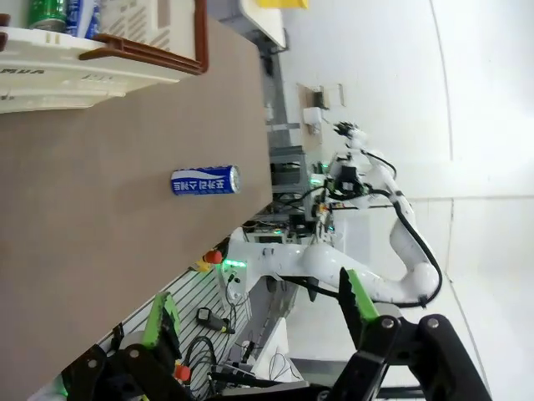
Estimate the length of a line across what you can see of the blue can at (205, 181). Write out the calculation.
True span: about 4.9 cm
Edge pixels: (205, 167), (206, 194)
Span in pixels = sqrt((206 - 205)^2 + (194 - 167)^2) = 27 px
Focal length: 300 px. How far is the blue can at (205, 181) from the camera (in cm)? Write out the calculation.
Distance = focal length * true span / span in pixels = 300 * 4.9 / 27 = 54.4 cm
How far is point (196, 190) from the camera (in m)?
0.555
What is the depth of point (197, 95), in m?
0.654
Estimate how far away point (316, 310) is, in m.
3.934
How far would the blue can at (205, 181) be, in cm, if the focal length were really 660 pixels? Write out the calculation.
Distance = focal length * true span / span in pixels = 660 * 4.9 / 27 = 119.8 cm
